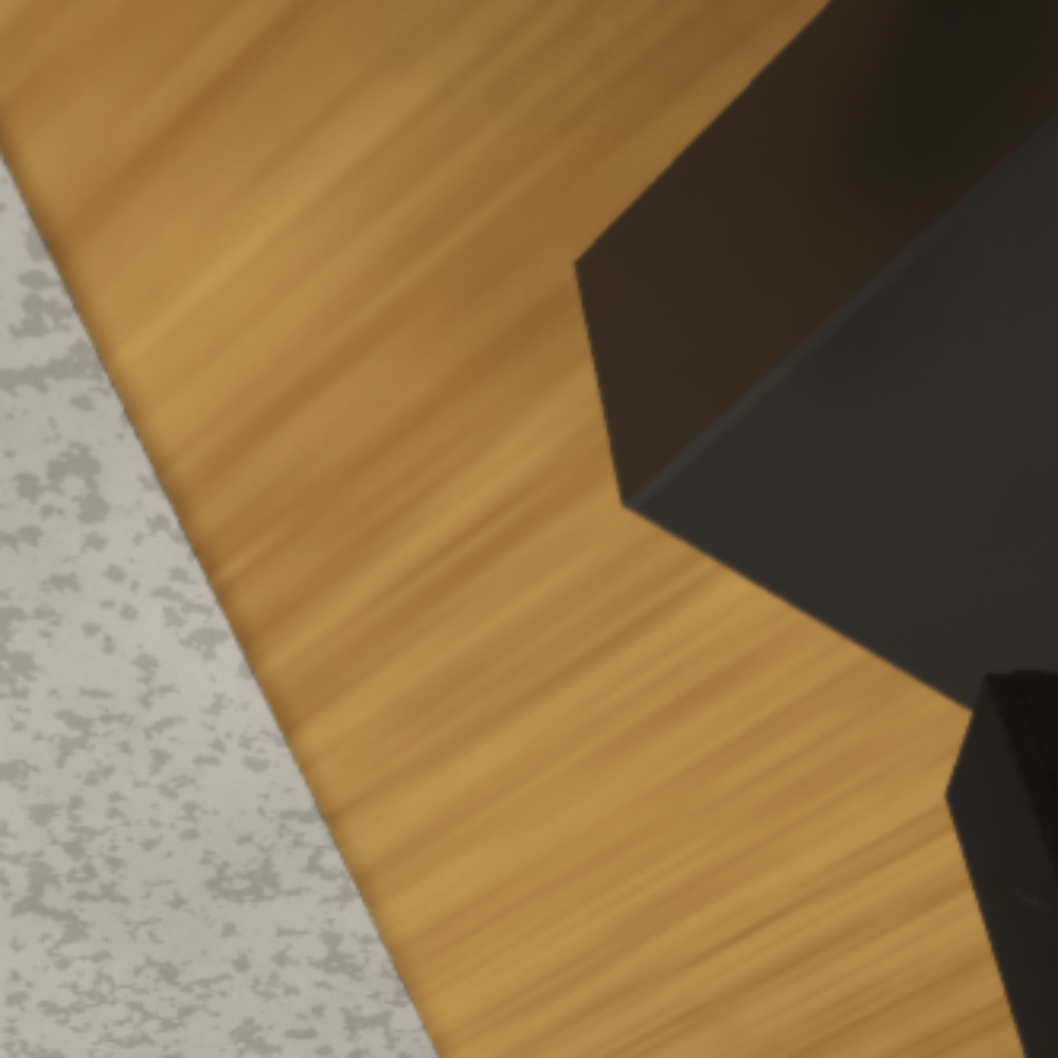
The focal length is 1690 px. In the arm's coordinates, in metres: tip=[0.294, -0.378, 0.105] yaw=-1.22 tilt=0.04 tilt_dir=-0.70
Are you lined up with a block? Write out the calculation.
Block: at (1008, 328)
Going straight down, the gripper lands at: (365, 265)
Gap right in the image ≈ 0.058 m
Gap up in the image ≈ 0.022 m (measured in the arm's xy plane; from this camera angle, the point appears below the landing spot)
Image right, in the arm's axes = (cos(yaw), sin(yaw)) = (cos(-1.22), sin(-1.22)) = (0.344, -0.939)
Image up, in the arm's axes = (-sin(yaw), cos(yaw)) = (0.939, 0.344)
Move = gap right * image right + gap up * image up = 0.058 * (0.344, -0.939) + 0.022 * (0.939, 0.344) = (0.041, -0.047) m
Goal = tip + move = (0.294, -0.378) + (0.041, -0.047) = (0.335, -0.425) m
Length of the move = sqrt(0.041^2 + (-0.047)^2) = 0.062 m
Lined up (within 0.02 m)? 0.062 >= 0.02, so no
